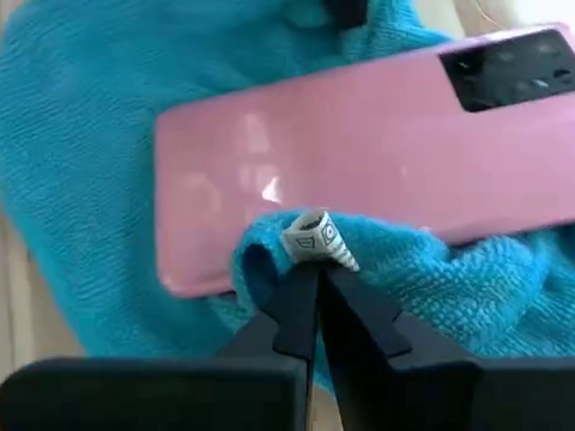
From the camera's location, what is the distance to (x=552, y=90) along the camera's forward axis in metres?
0.119

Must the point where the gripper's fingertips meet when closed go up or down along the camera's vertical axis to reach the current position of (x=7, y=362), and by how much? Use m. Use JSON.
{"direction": "down", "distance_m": 0.031}

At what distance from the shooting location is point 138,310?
0.123 m

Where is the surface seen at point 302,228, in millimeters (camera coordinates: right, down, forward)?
(4, 3, 101)

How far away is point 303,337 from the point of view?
0.211ft

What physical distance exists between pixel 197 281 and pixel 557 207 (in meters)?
0.105

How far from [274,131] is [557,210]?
0.086 m

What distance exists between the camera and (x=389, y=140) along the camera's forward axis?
4.74 inches

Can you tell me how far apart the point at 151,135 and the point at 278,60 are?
5.5 centimetres

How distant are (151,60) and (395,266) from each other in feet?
0.393

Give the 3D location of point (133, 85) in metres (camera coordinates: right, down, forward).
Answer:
(-0.059, -0.050, 0.148)

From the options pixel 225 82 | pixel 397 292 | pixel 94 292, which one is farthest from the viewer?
pixel 225 82

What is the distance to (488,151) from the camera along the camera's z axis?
11.6 cm

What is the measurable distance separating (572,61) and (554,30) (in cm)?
1.4

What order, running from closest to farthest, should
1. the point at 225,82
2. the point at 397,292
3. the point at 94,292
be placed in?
the point at 397,292
the point at 94,292
the point at 225,82

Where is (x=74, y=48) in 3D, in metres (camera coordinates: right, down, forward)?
(-0.081, -0.063, 0.147)

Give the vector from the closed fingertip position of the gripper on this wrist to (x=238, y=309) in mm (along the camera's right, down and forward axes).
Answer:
(-25, 8, 2)

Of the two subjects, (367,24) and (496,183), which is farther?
(367,24)

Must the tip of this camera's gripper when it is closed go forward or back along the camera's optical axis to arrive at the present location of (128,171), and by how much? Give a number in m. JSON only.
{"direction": "forward", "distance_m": 0.030}

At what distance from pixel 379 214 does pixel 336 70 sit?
0.054 meters

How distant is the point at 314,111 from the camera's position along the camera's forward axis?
0.417ft

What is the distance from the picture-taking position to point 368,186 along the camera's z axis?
116 millimetres

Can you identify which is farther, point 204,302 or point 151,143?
point 151,143

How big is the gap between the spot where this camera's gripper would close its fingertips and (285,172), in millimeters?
36

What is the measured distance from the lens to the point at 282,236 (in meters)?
0.101

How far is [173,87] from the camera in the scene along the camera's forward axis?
14.8cm

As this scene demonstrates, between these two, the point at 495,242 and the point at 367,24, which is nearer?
the point at 495,242
